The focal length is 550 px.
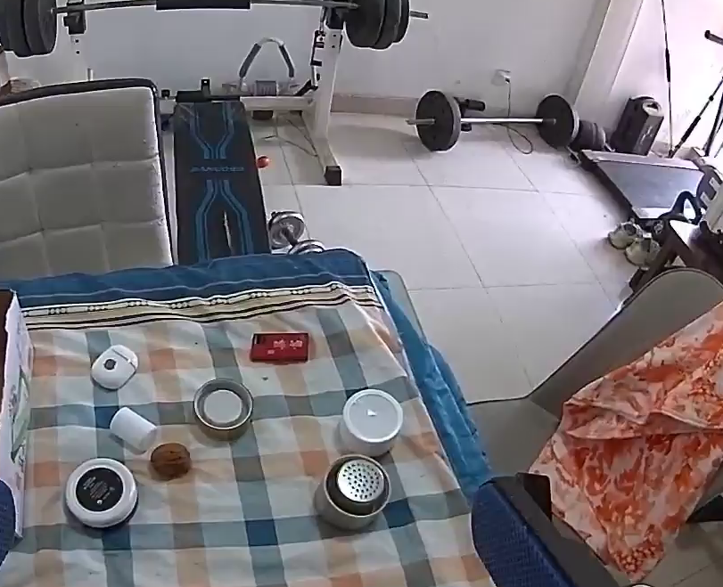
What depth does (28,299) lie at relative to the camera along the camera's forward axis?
0.649 metres

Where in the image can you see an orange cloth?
[667, 419]

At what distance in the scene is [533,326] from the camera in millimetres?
2074

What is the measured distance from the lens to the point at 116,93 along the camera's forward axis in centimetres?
91.5

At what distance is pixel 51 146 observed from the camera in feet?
3.037

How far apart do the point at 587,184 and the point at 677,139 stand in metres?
1.102

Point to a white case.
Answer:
(114, 366)

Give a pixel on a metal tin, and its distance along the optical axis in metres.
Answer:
[222,407], 0.608 metres

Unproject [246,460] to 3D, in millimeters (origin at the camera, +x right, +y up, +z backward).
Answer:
(-123, -186, -578)

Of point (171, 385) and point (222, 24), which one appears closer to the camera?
point (171, 385)

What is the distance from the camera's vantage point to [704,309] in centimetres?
66.3

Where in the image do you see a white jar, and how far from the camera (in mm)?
(372,419), 631 mm

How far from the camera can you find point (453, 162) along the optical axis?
2.841m

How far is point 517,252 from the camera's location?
2.399 m

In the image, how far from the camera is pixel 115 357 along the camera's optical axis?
0.621 metres

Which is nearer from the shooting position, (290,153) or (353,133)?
(290,153)

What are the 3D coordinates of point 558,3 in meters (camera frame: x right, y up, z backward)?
(1.127, 1.526, -2.515)

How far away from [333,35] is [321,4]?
0.185 metres

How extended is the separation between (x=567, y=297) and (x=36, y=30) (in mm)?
2363

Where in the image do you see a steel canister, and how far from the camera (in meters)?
[353, 490], 0.548 meters

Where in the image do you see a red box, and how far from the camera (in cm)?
(278, 347), 68.8 cm

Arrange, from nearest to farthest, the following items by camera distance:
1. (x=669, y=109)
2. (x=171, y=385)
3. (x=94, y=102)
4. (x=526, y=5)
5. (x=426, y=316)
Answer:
(x=171, y=385)
(x=94, y=102)
(x=426, y=316)
(x=526, y=5)
(x=669, y=109)

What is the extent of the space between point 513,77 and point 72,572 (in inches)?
118.87
